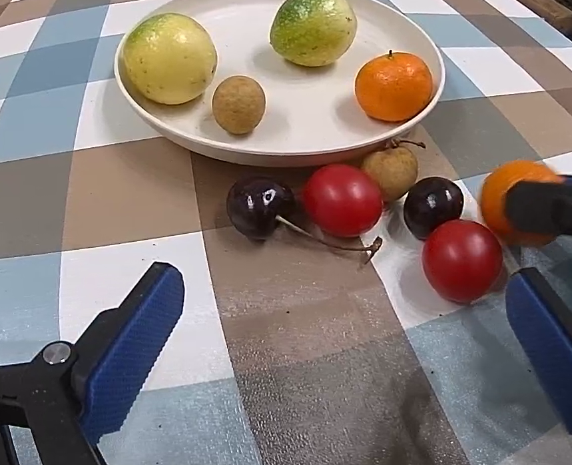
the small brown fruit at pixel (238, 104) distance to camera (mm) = 184
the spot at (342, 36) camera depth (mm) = 214
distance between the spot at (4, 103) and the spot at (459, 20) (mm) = 381
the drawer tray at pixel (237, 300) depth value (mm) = not in the image
